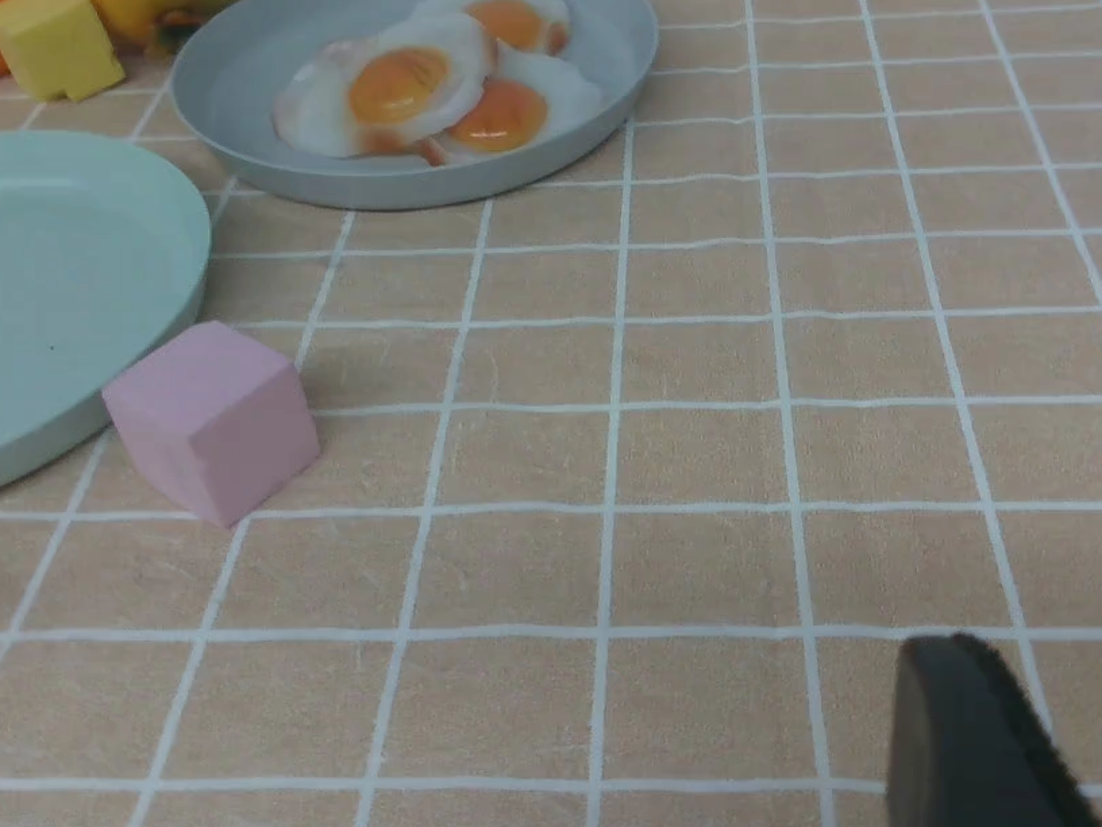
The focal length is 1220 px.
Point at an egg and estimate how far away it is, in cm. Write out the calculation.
Pixel: (386, 87)
Endpoints: (275, 128), (498, 54)
Apparent size = √((498 − 275)² + (128 − 54)²) = 235 px
Real size ≈ 8.9 cm
Depth = focal length × real size ÷ apparent size = 1220 × 8.9 ÷ 235 = 46.2 cm
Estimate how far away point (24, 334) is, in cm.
38.6
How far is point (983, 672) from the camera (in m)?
0.102
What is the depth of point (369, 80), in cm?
46.0
